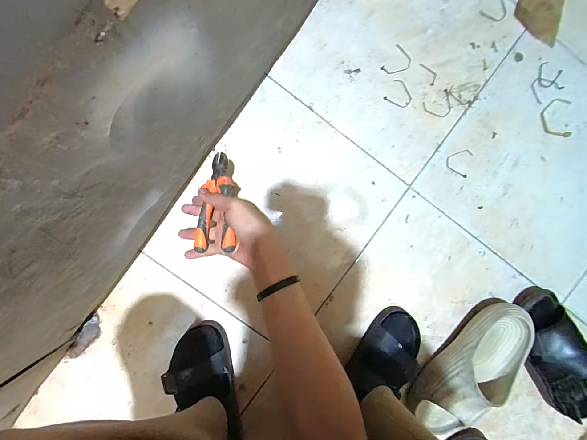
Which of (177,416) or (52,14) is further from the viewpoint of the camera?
(177,416)

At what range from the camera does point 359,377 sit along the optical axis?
1.652 ft

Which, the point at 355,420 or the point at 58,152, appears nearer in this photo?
the point at 58,152

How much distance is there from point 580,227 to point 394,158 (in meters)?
0.418

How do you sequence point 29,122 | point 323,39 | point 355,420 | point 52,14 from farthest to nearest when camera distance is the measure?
point 323,39, point 355,420, point 29,122, point 52,14

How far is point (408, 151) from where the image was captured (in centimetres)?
53.5

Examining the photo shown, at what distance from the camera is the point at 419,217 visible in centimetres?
53.4

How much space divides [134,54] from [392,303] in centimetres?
54.2

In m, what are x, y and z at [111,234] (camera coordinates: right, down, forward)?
(-0.234, 0.019, 0.357)

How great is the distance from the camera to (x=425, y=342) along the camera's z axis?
0.533 meters

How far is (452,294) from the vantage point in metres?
0.550

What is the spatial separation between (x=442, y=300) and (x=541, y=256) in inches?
9.09

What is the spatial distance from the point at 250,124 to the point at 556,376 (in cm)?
74.6

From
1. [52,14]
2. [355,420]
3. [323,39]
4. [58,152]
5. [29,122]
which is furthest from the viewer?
[323,39]

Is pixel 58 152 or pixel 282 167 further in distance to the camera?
pixel 282 167

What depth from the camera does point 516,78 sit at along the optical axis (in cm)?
53.8

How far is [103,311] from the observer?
0.513 meters

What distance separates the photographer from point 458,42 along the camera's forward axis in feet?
1.738

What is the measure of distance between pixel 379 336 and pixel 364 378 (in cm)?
8.0

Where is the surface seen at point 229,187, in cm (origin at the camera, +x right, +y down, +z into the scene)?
(-9.3, -4.8, 40.4)

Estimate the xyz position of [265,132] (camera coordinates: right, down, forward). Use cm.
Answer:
(-5.3, -16.4, 51.6)

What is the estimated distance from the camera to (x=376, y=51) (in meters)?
0.521

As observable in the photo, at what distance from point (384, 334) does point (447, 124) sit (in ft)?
1.369
